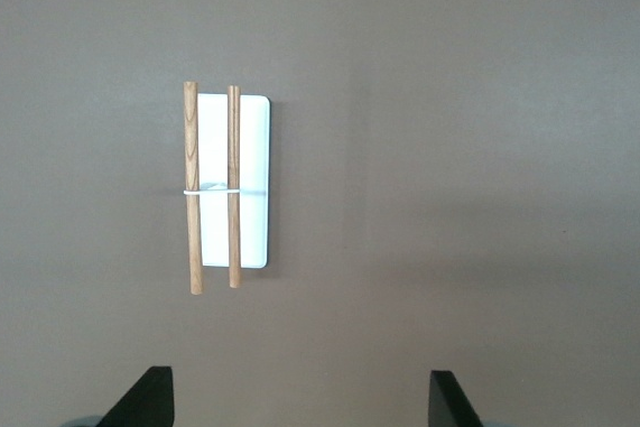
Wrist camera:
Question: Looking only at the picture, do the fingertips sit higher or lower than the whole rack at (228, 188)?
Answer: Lower.

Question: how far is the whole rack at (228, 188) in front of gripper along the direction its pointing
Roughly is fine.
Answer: 36 cm forward.

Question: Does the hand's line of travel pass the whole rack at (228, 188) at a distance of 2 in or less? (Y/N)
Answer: N

